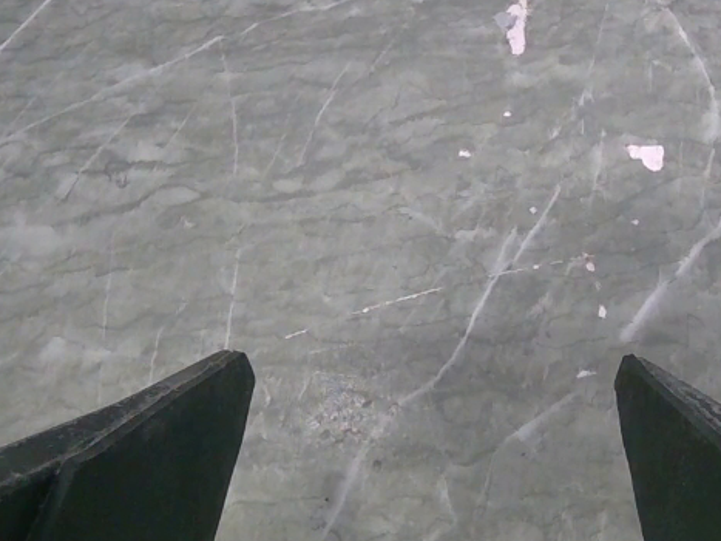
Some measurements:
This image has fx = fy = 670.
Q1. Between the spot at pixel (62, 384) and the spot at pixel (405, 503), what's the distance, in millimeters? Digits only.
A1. 115

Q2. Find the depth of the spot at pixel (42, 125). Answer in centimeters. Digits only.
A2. 27.7

